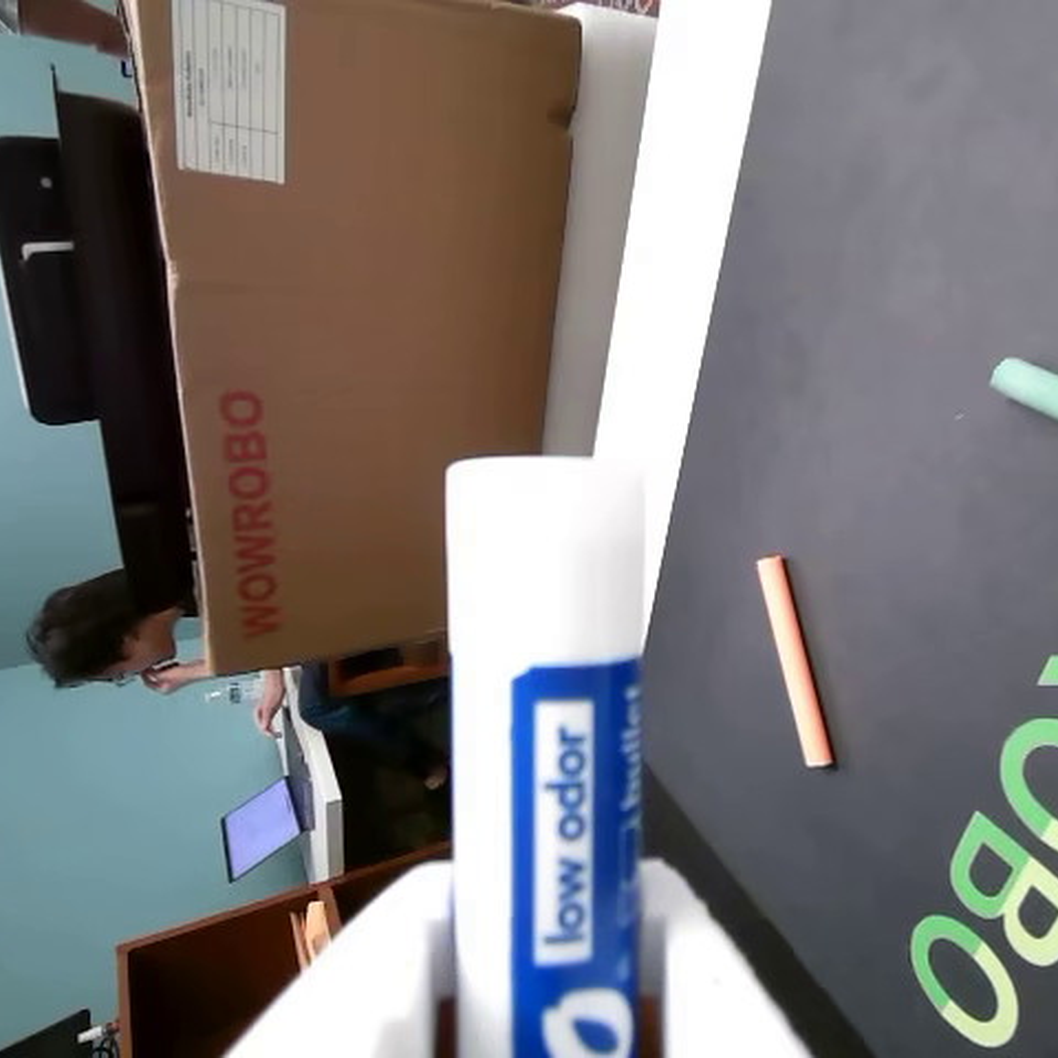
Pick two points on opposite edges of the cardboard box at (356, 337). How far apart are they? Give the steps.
Actual span: about 22.0 cm
Edge pixels: (173, 337), (549, 337)
Apparent span = 549 - 173 = 376 px
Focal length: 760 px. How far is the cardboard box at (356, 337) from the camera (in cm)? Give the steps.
Depth = focal length * actual span / apparent span = 760 * 22.0 / 376 = 44.5 cm
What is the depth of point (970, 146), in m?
0.219
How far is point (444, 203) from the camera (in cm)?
43.9
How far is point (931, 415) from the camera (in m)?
0.241
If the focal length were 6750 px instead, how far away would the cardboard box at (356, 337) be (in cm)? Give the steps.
Depth = focal length * actual span / apparent span = 6750 * 22.0 / 376 = 394.9 cm
